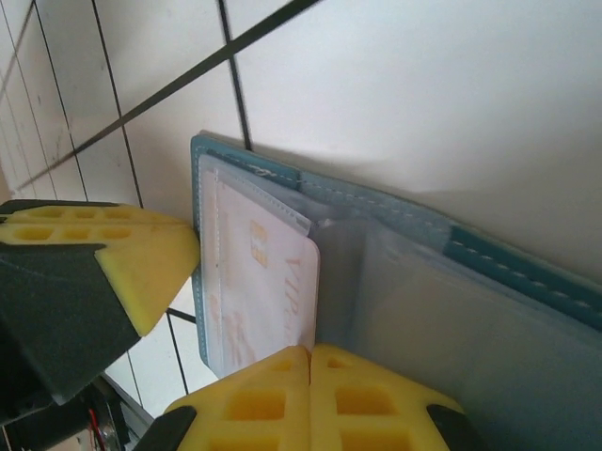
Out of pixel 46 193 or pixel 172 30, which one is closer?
pixel 172 30

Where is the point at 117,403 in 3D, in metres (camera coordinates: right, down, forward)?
(-0.169, 0.161, 0.340)

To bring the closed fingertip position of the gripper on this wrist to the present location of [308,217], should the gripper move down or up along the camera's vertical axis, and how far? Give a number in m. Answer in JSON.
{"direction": "up", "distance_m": 0.037}

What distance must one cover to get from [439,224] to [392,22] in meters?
0.041

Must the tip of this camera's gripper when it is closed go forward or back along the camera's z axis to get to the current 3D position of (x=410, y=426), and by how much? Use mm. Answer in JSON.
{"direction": "back", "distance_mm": 36}

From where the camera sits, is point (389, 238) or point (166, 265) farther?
point (166, 265)

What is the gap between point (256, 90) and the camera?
107mm

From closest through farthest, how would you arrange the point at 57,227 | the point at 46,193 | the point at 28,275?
the point at 28,275 < the point at 57,227 < the point at 46,193

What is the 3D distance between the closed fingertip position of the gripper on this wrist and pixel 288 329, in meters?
0.013

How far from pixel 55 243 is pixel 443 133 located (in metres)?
0.114

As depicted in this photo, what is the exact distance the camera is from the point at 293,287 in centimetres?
9.7

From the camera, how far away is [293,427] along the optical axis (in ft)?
0.188

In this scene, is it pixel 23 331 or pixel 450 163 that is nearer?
pixel 450 163

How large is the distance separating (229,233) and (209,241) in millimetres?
19

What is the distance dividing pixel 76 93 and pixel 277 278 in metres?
0.203

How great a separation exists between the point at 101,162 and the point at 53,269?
0.441 feet

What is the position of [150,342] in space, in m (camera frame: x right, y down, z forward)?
(-0.094, 0.071, 0.233)

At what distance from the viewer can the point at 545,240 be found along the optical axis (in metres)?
0.063

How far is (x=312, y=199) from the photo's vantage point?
9.6cm

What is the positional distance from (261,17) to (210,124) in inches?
1.64

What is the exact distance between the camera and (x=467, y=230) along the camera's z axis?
0.232 feet

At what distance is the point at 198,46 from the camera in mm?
122

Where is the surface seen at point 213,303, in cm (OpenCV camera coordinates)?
(-3.4, 2.9, 14.5)

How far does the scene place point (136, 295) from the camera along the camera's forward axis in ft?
0.395

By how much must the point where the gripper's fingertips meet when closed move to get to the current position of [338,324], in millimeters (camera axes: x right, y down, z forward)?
(8, -9, 5)

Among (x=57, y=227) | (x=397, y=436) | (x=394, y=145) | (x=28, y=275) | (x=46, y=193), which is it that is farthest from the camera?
(x=46, y=193)

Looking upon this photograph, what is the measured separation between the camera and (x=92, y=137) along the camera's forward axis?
22.2cm
